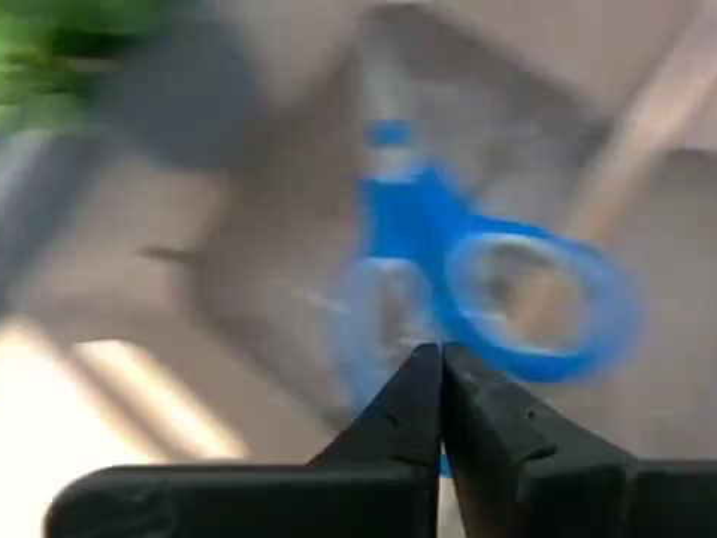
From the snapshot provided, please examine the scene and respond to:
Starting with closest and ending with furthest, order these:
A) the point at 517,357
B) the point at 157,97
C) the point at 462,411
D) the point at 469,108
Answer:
the point at 462,411 → the point at 517,357 → the point at 469,108 → the point at 157,97

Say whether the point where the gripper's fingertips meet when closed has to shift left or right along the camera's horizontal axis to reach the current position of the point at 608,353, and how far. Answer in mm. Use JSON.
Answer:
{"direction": "right", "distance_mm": 75}

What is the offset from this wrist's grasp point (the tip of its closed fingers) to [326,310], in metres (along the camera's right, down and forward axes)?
(-0.030, -0.004, 0.087)

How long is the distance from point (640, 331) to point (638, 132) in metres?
0.078

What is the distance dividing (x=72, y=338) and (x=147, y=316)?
0.037 metres

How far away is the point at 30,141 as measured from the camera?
22.8 centimetres

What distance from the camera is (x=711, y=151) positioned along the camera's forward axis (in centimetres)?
17.7

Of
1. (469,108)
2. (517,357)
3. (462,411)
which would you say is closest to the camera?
(462,411)

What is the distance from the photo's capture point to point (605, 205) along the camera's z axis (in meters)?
0.180

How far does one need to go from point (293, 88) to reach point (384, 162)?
0.054 meters

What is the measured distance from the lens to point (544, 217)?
0.183 metres

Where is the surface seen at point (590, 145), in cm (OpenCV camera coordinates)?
(9.1, -4.9, 18.4)

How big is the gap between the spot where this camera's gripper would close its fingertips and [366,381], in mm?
79

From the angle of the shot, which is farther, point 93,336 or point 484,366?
point 93,336

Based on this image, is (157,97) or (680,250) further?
(157,97)

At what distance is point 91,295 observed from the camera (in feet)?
0.716

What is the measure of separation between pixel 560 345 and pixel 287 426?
0.357ft

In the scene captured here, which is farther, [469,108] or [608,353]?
[469,108]

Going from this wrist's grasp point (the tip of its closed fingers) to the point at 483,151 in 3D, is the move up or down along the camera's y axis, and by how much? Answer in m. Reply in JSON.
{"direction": "up", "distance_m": 0.068}

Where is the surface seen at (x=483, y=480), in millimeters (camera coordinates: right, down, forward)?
(19, 31, 70)

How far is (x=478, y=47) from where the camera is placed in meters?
0.201

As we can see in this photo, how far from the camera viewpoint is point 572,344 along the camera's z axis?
0.173 metres

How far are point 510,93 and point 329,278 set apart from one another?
10.6 cm

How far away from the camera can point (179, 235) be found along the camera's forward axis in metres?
0.213

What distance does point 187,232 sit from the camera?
0.699 feet

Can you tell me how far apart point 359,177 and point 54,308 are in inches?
5.78

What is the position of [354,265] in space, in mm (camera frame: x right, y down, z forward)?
(-1, -1, 195)
